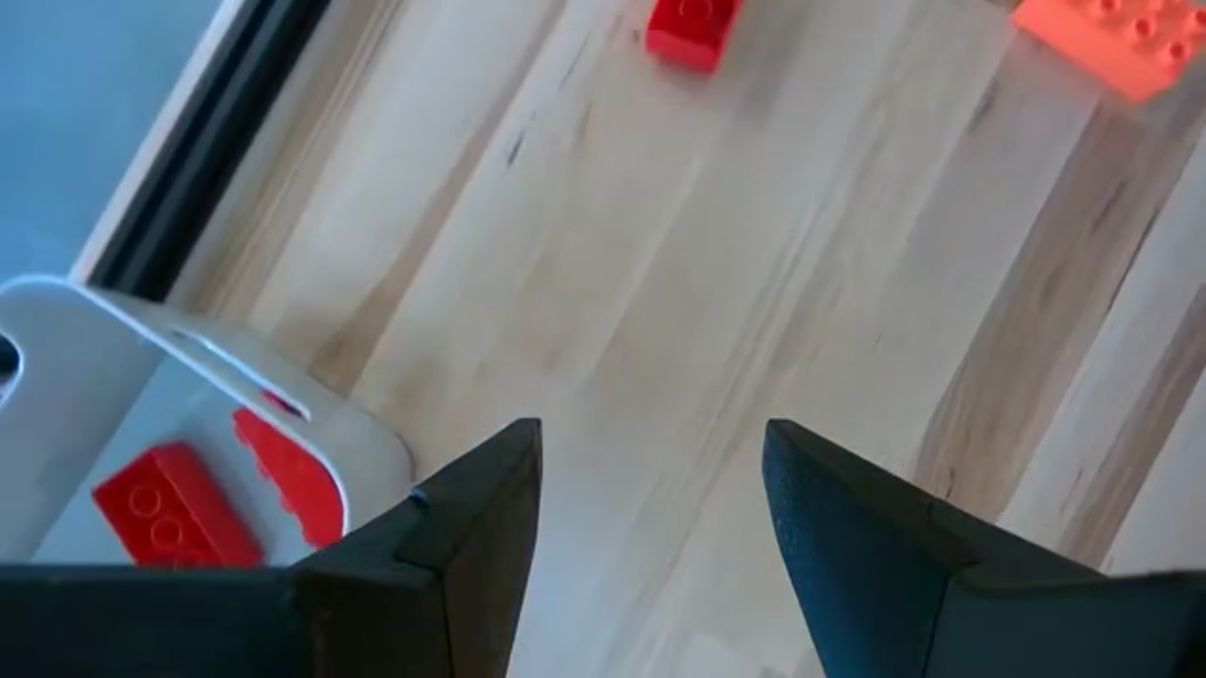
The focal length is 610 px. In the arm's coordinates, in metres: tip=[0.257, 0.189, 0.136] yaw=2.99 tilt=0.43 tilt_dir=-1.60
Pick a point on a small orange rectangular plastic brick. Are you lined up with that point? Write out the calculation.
Small orange rectangular plastic brick: at (1133, 38)
Where the gripper would land: (654, 417)
Offset right in the image ≈ 0.190 m
Offset up in the image ≈ 0.148 m
Image right, in the arm's axes = (cos(yaw), sin(yaw)) = (cos(2.99), sin(2.99)) = (-0.989, 0.151)
Image up, in the arm's axes = (-sin(yaw), cos(yaw)) = (-0.151, -0.989)
Move = offset right × image right + offset up × image up = 0.190 × (-0.989, 0.151) + 0.148 × (-0.151, -0.989) = (-0.210, -0.118) m
Goal = tip + move = (0.257, 0.189) + (-0.210, -0.118) = (0.047, 0.071) m
Length of the move = √((-0.210)² + (-0.118)²) = 0.241 m
Lined up (within 0.02 m)? 0.241 ≥ 0.02, so no
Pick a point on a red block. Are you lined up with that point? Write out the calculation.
Red block: at (164, 507)
Where the gripper would land: (654, 417)
Offset right in the image ≈ -0.197 m
Offset up in the image ≈ -0.034 m
Image right, in the arm's axes = (cos(yaw), sin(yaw)) = (cos(2.99), sin(2.99)) = (-0.989, 0.151)
Image up, in the arm's axes = (-sin(yaw), cos(yaw)) = (-0.151, -0.989)
Move = offset right × image right + offset up × image up = -0.197 × (-0.989, 0.151) + (-0.034) × (-0.151, -0.989) = (0.200, 0.004) m
Goal = tip + move = (0.257, 0.189) + (0.200, 0.004) = (0.457, 0.193) m
Length of the move = √(0.200² + 0.004²) = 0.200 m
Lined up (within 0.02 m)? 0.200 ≥ 0.02, so no
